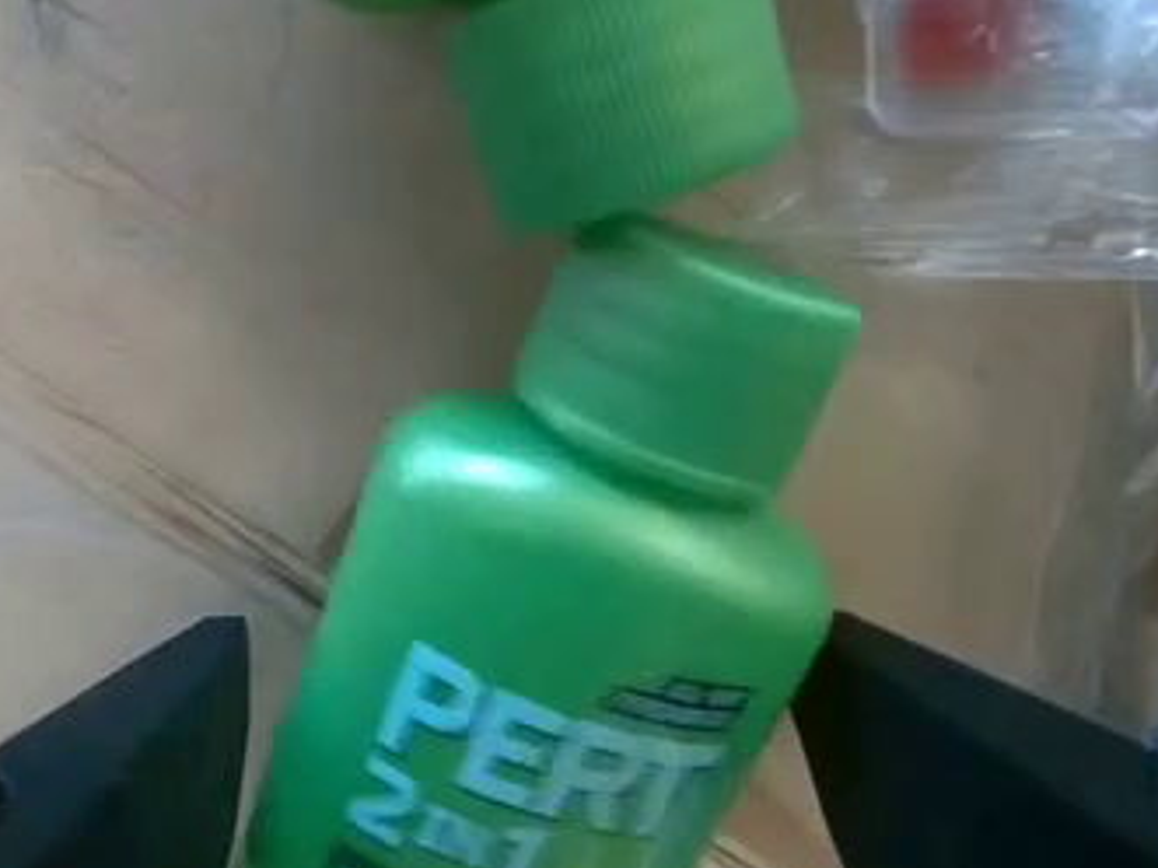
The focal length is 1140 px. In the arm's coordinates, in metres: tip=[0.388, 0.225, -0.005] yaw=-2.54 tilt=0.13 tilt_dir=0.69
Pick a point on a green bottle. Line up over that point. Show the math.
Green bottle: at (579, 610)
Spot straight below the gripper: (545, 653)
Offset right in the image ≈ 0.002 m
Offset up in the image ≈ 0.018 m
Image right, in the arm's axes = (cos(yaw), sin(yaw)) = (cos(-2.54), sin(-2.54)) = (-0.824, -0.566)
Image up, in the arm's axes = (-sin(yaw), cos(yaw)) = (0.566, -0.824)
Move = offset right · image right + offset up · image up = 0.002 · (-0.824, -0.566) + 0.018 · (0.566, -0.824) = (0.009, -0.016) m
Goal = tip + move = (0.388, 0.225) + (0.009, -0.016) = (0.397, 0.209) m
Length of the move = √(0.009² + (-0.016)²) = 0.018 m
Already lined up (within 0.02 m)? 0.018 < 0.02, so yes
